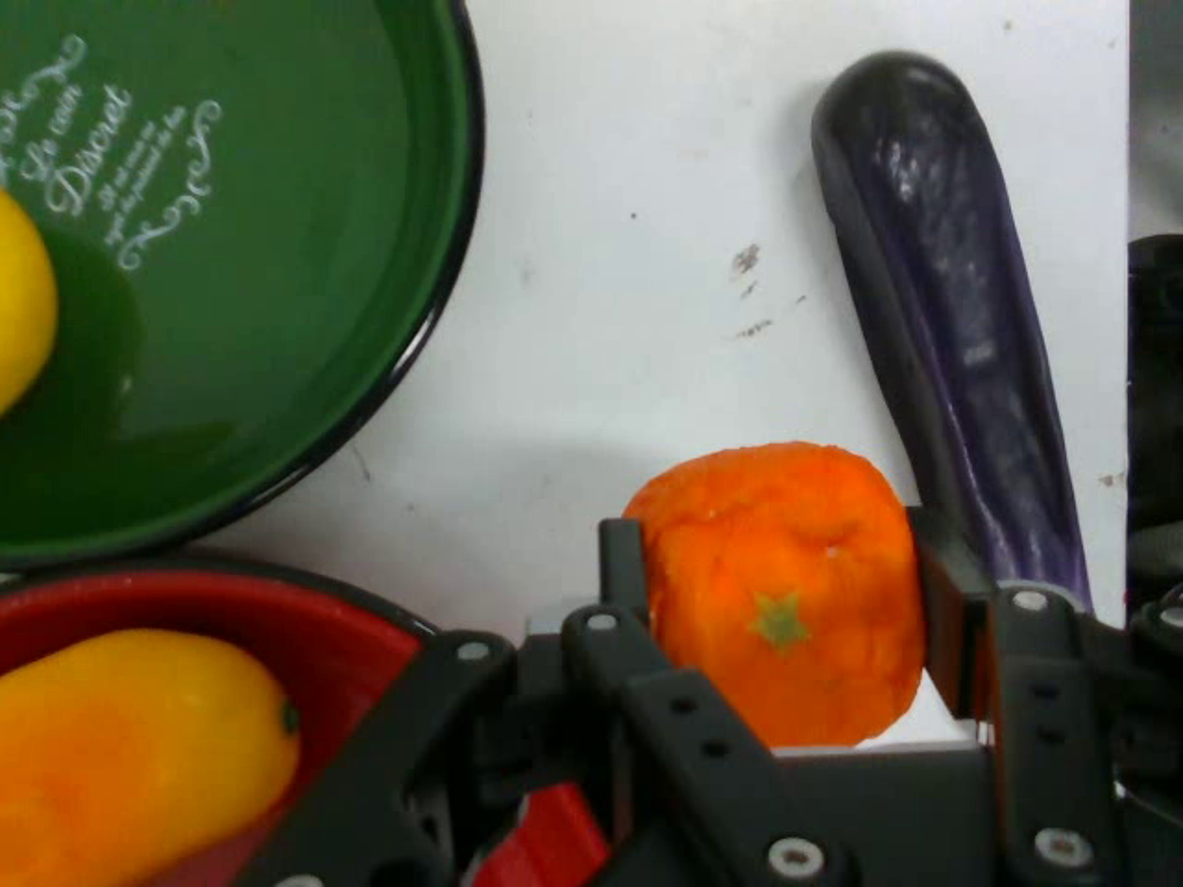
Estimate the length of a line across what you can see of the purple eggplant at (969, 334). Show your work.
Real span ~ 4.3 cm
Endpoints: (873, 362), (1038, 314)
Span in pixels = sqrt((1038 - 873)**2 + (362 - 314)**2) = 172 px
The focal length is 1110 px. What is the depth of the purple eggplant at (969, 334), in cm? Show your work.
Distance from the camera = focal length * real span / span in pixels = 1110 * 4.3 / 172 = 27.8 cm
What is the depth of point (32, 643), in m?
0.271
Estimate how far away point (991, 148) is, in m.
0.283
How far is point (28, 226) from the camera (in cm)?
28.0
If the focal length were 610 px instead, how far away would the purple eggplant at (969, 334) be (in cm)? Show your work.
Distance from the camera = focal length * real span / span in pixels = 610 * 4.3 / 172 = 15.2 cm
